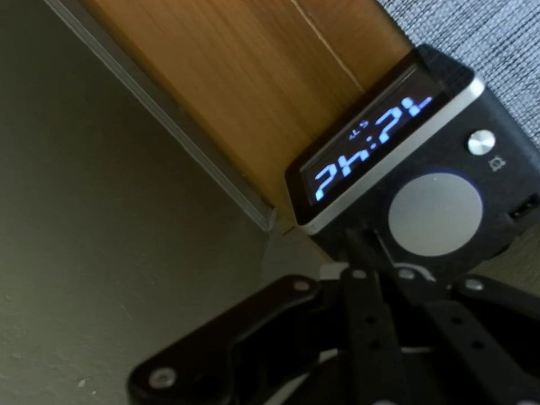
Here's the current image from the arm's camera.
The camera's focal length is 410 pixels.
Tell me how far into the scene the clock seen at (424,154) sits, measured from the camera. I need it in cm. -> 16.8 centimetres
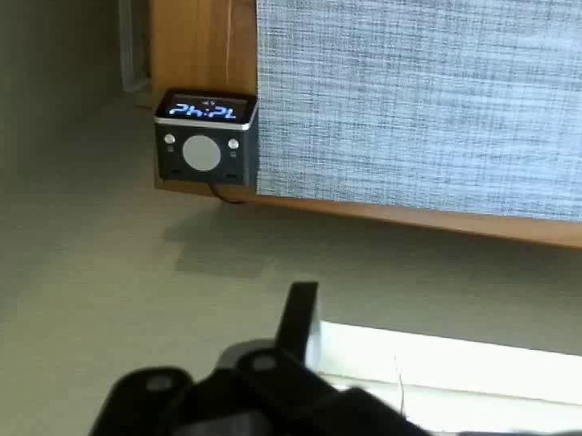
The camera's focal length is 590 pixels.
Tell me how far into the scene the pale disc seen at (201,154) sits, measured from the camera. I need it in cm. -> 63.6 centimetres
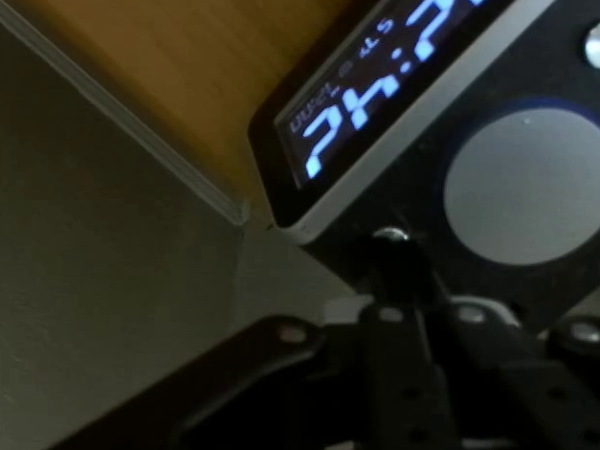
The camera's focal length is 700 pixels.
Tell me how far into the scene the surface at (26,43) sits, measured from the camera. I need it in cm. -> 71.4 centimetres
